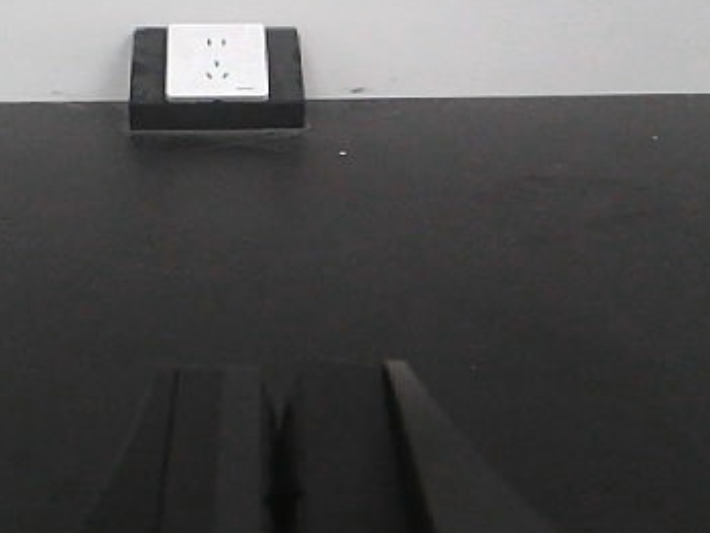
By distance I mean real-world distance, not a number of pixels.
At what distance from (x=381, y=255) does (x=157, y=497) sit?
480mm

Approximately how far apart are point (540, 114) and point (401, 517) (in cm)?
71.5

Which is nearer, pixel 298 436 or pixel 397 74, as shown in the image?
pixel 298 436

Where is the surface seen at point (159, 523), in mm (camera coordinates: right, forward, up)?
(-17, 89, -22)

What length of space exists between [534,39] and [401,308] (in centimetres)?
49.7

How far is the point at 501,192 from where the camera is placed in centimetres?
66.1

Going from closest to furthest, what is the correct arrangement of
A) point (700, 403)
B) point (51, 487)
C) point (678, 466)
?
point (51, 487)
point (678, 466)
point (700, 403)

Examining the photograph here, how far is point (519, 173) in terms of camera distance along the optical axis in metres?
0.690

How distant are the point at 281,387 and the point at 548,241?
20.8 centimetres

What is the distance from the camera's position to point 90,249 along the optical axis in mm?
565

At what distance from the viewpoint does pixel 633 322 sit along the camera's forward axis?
519mm

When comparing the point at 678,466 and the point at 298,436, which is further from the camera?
the point at 678,466

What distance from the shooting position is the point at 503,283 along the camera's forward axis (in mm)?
548

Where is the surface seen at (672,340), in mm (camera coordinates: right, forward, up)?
(151, 505, -34)

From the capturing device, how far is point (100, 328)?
19.28 inches

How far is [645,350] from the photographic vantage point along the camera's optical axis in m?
0.494

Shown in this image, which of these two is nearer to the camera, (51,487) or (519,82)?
(51,487)

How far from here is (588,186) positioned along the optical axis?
2.219 feet

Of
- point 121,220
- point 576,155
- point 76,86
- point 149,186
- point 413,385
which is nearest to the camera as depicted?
point 413,385

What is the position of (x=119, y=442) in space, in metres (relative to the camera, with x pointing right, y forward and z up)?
(-0.096, 0.413, -0.072)

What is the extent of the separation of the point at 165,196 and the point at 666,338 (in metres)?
0.310

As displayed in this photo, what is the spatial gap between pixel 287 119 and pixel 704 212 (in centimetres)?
30.1

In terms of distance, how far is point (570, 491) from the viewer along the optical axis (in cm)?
40.4
